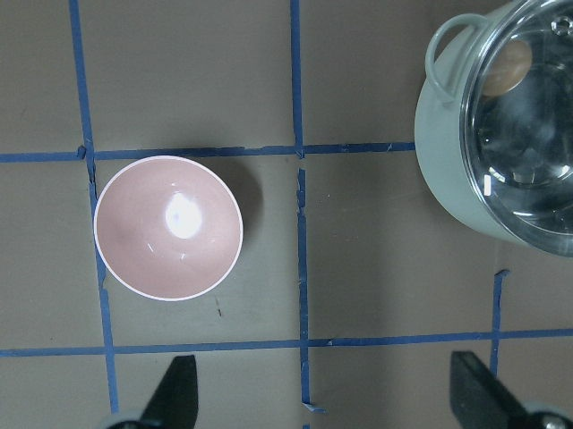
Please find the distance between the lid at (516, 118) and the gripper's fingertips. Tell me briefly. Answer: Approximately 38.2 cm.
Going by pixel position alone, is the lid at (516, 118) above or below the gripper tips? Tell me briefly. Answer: In the image, the lid at (516, 118) is above the gripper tips.
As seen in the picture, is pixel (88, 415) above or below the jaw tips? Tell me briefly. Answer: Pixel (88, 415) appears below the jaw tips in the picture.
